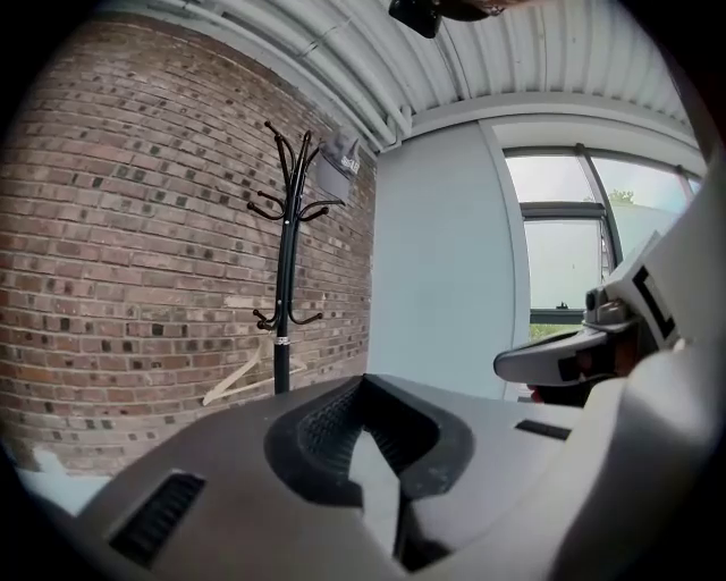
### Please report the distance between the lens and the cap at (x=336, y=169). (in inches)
Close to 16.6 inches.

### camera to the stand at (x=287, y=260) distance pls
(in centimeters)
I'd estimate 50.6 centimeters.

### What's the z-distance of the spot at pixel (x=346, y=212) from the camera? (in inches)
I'd estimate 47.6 inches.

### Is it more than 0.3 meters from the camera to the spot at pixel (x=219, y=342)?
Yes

